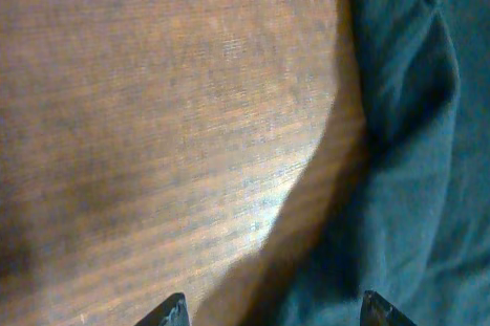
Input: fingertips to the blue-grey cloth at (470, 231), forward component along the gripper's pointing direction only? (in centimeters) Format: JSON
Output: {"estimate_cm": 10.6}
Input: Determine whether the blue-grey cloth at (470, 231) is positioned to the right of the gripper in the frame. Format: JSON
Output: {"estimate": true}
